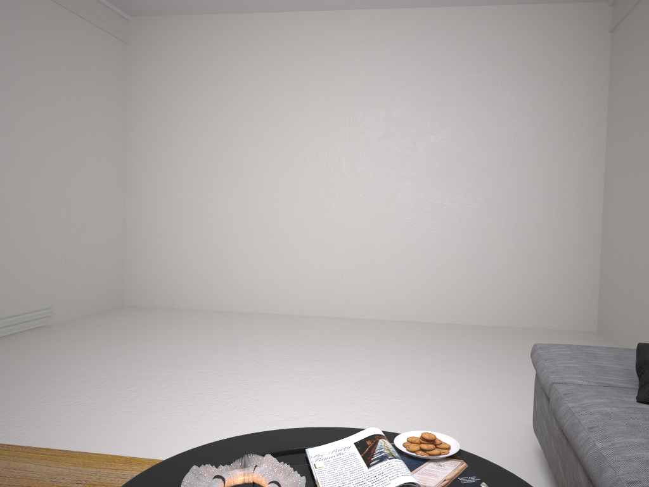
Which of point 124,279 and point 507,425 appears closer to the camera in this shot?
point 507,425

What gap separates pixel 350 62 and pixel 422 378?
3528 millimetres

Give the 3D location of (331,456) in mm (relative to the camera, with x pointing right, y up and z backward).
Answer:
(-36, -514, -1357)

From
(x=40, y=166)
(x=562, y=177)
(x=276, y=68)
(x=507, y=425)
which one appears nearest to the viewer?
(x=507, y=425)

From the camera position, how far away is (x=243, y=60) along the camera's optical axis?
6031mm

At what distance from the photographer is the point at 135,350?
4255 mm

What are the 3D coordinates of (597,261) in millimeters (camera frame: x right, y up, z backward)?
(2471, -172, -5541)

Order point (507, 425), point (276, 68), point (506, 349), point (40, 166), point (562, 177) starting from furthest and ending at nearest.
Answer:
point (276, 68) → point (562, 177) → point (40, 166) → point (506, 349) → point (507, 425)

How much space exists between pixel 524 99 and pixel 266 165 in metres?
2.73

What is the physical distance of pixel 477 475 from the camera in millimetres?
1304

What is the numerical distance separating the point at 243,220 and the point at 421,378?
3.09 meters

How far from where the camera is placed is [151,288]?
630cm

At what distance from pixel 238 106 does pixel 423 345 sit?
3.24m

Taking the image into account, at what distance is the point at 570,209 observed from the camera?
556 centimetres

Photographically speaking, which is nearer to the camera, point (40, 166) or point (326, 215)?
point (40, 166)

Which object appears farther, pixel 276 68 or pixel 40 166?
pixel 276 68

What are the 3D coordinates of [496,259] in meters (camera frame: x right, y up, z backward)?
(1.52, -0.16, -5.69)

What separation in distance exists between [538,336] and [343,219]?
88.5 inches

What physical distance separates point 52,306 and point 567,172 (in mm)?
5073

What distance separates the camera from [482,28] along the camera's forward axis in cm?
563

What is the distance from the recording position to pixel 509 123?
5625mm

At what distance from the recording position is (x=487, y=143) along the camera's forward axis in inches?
223

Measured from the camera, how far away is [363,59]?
583 cm
